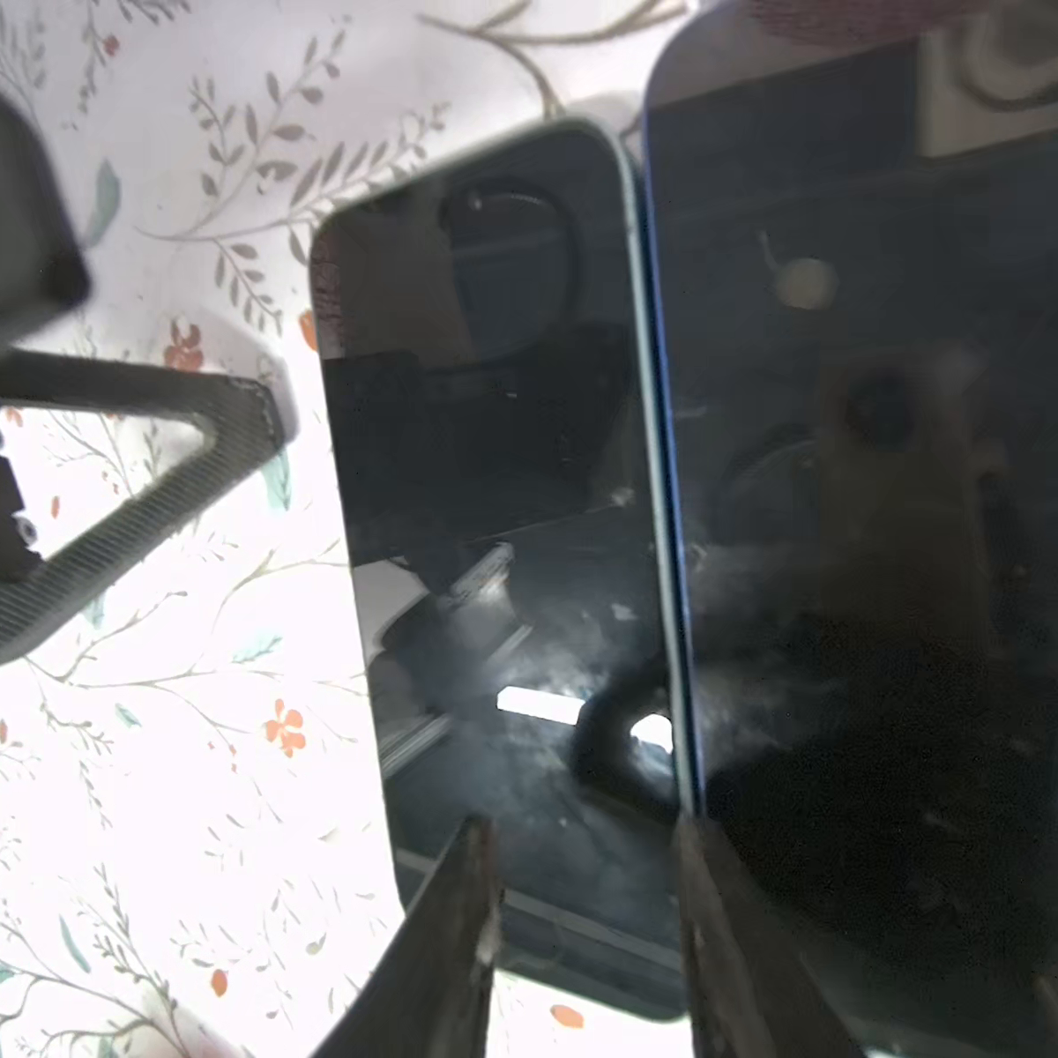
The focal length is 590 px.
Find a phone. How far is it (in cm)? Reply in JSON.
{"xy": [485, 354], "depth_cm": 10.8}
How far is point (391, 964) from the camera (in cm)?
6.6
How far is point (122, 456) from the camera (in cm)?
17.4
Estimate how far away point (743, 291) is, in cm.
8.7
